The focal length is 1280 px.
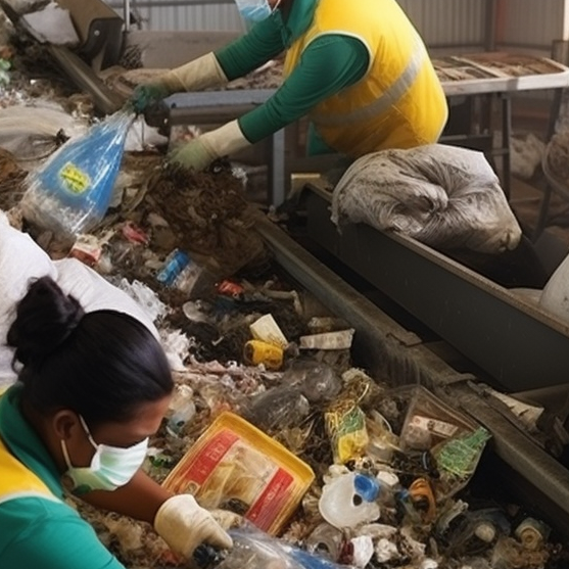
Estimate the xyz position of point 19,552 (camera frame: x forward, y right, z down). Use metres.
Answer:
(1.70, -0.35, 0.36)

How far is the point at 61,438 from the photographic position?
1.81 meters

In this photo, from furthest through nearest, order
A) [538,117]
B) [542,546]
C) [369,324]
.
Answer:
[538,117] > [369,324] > [542,546]

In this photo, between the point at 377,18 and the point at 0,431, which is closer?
the point at 0,431

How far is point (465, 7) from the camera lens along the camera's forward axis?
41.3 feet

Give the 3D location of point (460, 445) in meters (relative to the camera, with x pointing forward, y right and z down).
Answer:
(2.74, 0.38, 0.35)

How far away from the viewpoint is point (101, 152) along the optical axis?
3.90 meters

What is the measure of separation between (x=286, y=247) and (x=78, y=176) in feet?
2.14

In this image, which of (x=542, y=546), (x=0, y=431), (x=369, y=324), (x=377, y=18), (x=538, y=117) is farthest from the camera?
(x=538, y=117)

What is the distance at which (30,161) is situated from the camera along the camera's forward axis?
13.6 feet

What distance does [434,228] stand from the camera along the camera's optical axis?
3.83m

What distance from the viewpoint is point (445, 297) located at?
11.6 feet

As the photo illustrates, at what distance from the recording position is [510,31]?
12.6 m

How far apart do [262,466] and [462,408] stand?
527 mm

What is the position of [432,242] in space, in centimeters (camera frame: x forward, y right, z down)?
(384, 45, -13)

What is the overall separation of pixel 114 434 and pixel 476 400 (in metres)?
1.31

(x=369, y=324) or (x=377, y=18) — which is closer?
(x=369, y=324)

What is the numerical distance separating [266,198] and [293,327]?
2.31 metres

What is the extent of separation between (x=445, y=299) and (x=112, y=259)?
975 mm

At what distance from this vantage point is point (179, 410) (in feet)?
9.78

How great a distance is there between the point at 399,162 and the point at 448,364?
800mm

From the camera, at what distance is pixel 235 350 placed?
337 cm

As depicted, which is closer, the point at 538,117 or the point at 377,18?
the point at 377,18
